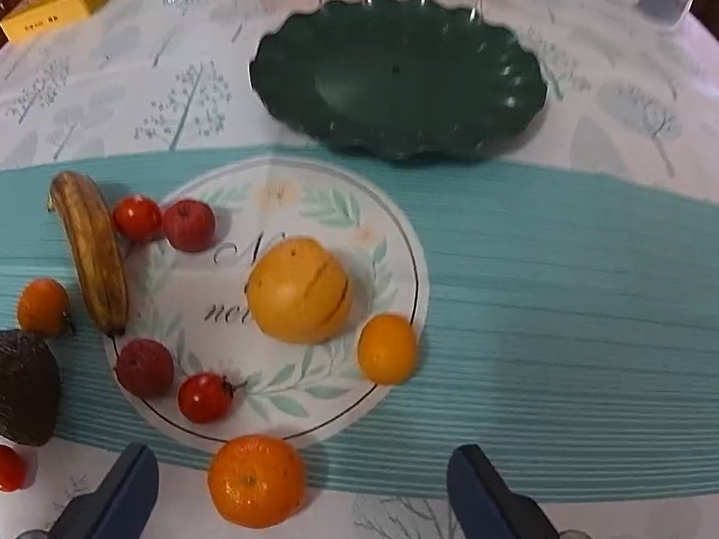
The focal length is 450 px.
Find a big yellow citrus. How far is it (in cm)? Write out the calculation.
Pixel: (299, 291)
Edge pixels: (258, 261), (343, 329)
Size in pixels = sqrt((343 - 258)^2 + (329 - 261)^2) = 109 px
Physical size ≈ 5.5 cm
Distance from the camera = focal length * physical size / size in pixels = 450 * 5.5 / 109 = 22.7 cm
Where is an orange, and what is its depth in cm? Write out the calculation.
Pixel: (257, 480)
Edge pixels: (207, 482), (306, 482)
Size in pixels = 306 - 207 = 99 px
Physical size ≈ 4.6 cm
Distance from the camera = focal length * physical size / size in pixels = 450 * 4.6 / 99 = 20.9 cm
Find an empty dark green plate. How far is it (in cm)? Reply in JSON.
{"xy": [398, 77], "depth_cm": 32.5}
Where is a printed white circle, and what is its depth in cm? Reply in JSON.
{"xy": [405, 262], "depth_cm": 26.4}
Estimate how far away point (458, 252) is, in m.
0.263
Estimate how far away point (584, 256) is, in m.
0.250
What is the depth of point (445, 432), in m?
0.222
